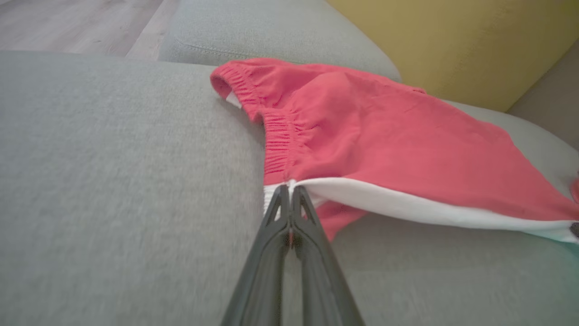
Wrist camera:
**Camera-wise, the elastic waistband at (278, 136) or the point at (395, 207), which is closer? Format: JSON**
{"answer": "point at (395, 207)"}

